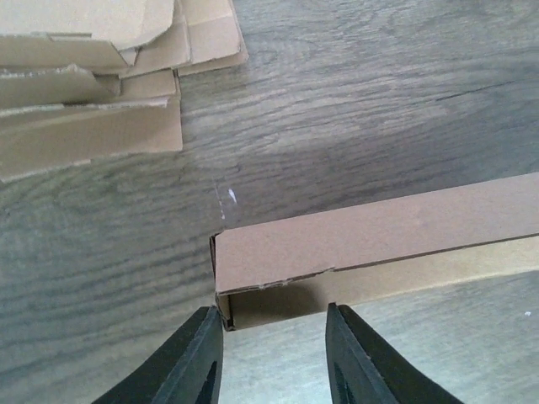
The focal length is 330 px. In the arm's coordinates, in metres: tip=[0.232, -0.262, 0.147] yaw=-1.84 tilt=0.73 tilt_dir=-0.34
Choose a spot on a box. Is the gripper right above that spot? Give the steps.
Box: pixel (280, 269)
Where the gripper would land: (274, 325)
Gap right in the picture ~ 0.001 m
Gap up in the picture ~ 0.016 m
Picture right, in the arm's axes = (cos(yaw), sin(yaw)) = (cos(-1.84), sin(-1.84)) = (-0.266, -0.964)
Picture up, in the arm's axes = (-sin(yaw), cos(yaw)) = (0.964, -0.266)
Move = gap right * picture right + gap up * picture up = 0.001 * (-0.266, -0.964) + 0.016 * (0.964, -0.266) = (0.015, -0.005) m
Goal = tip + move = (0.232, -0.262) + (0.015, -0.005) = (0.247, -0.267) m
Length of the move = sqrt(0.015**2 + (-0.005)**2) = 0.016 m
Lined up (within 0.02 m)? 0.016 < 0.02, so yes
